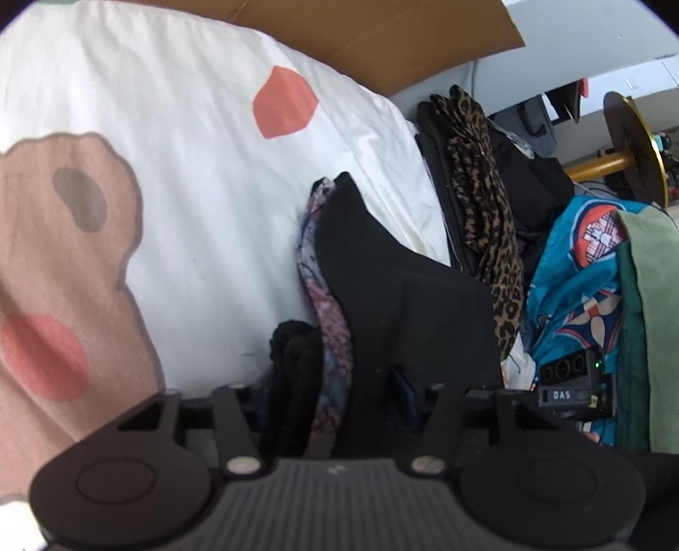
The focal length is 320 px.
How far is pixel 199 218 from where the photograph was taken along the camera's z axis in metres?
0.134

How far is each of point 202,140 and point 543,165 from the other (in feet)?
2.601

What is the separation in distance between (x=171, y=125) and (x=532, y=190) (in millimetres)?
680

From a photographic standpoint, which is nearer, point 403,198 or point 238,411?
point 238,411

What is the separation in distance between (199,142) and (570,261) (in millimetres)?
669

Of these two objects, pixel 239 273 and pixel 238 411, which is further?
pixel 239 273

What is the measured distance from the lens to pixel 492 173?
340 mm

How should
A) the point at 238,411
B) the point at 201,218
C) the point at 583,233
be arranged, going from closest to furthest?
the point at 238,411, the point at 201,218, the point at 583,233

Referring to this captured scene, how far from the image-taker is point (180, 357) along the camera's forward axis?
0.112m

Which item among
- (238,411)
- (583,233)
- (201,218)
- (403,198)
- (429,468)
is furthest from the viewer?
(583,233)

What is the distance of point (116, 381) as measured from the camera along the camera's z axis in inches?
3.49

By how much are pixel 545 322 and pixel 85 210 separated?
77.6 centimetres

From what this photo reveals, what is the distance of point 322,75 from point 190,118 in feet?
0.555

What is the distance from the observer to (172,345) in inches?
4.35

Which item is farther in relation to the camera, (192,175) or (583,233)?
(583,233)

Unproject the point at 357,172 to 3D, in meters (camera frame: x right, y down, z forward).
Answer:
(0.016, -0.100, 0.239)

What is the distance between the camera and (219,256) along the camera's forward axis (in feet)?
0.452

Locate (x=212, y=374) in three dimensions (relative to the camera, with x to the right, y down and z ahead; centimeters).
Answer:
(-5.2, 3.3, 12.0)

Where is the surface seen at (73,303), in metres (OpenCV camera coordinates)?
(-0.096, 0.003, 0.083)

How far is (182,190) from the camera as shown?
0.130 m

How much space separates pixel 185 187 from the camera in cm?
13.1

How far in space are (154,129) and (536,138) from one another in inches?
39.99

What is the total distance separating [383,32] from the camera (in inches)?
9.78
